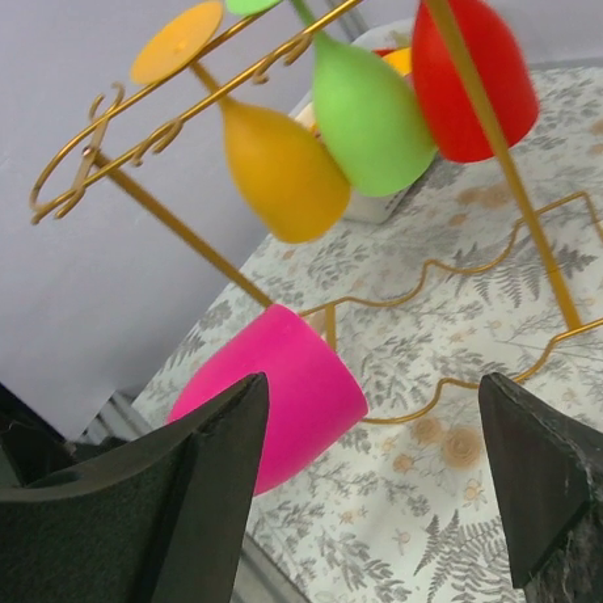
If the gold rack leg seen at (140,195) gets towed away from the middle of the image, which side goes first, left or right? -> left
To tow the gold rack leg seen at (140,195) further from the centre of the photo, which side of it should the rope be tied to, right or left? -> left
